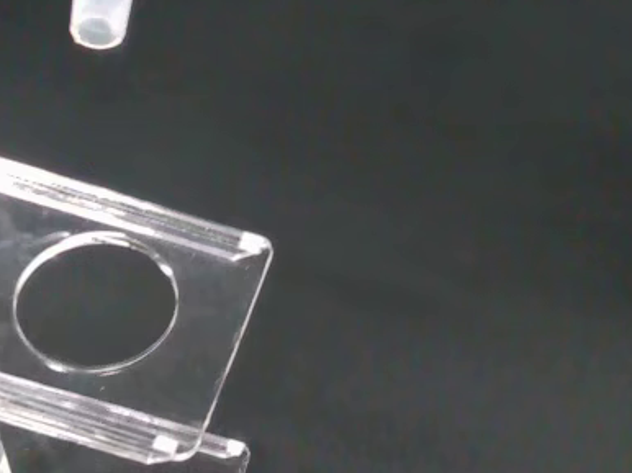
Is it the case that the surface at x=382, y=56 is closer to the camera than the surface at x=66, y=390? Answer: No.
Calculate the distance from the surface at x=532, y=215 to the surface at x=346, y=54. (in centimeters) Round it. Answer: ~18 cm
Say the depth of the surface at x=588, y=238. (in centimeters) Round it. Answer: 61 cm or so.
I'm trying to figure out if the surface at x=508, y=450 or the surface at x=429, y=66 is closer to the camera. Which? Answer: Going with the surface at x=508, y=450.
